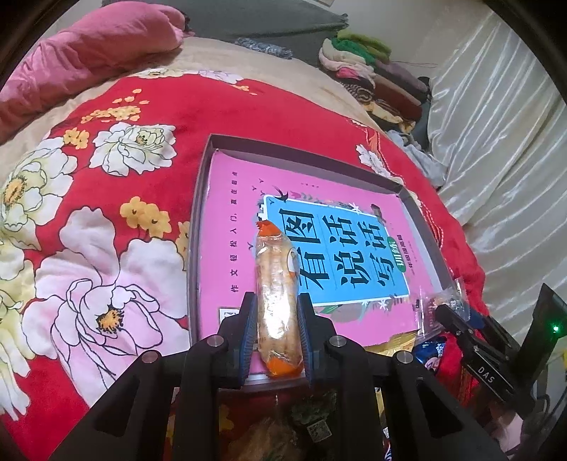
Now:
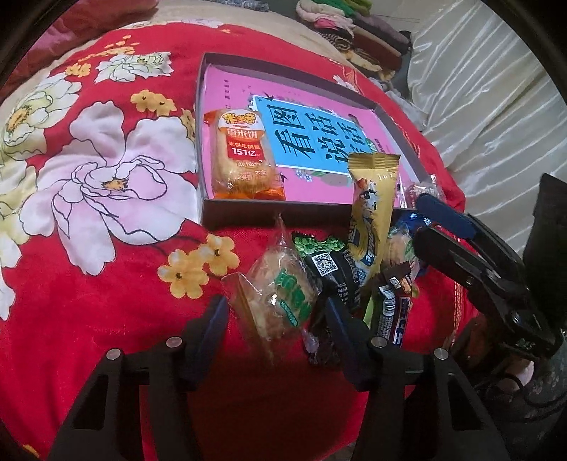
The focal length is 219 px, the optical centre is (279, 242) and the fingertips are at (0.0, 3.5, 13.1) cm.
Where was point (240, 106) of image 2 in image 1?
[248, 215]
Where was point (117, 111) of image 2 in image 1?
[107, 222]
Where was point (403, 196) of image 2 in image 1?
[421, 315]
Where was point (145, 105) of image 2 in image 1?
[136, 221]
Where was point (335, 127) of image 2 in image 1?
[355, 231]
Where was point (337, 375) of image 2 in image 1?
out of view
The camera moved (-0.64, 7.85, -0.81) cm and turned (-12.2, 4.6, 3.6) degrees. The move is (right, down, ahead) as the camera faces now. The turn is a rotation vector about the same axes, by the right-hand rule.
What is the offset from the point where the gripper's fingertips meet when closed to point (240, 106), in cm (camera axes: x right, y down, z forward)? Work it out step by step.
Same point in image 1: (248, 215)
Lens distortion: too large to triangulate
Depth by eye ≈ 19.4 cm
Right of the camera ≈ -4.0 cm
Down from the camera ≈ -14.3 cm
From the fingertips = (right, down, depth) - fingertips = (-4.0, -14.3, 19.4) - (0.0, 3.5, 13.1) = (-4.0, -17.8, 6.3) cm
Would the fingertips close on that exact spot? no
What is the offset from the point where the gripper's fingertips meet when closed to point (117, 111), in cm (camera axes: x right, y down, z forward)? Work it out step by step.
Same point in image 1: (107, 222)
Lens distortion: too large to triangulate
Depth by eye ≈ 12.1 cm
Right of the camera ≈ -13.7 cm
Down from the camera ≈ -11.1 cm
From the fingertips = (right, down, depth) - fingertips = (-13.7, -11.1, 12.1) - (0.0, 3.5, 13.1) = (-13.7, -14.6, -1.0) cm
Would the fingertips close on that exact spot? no
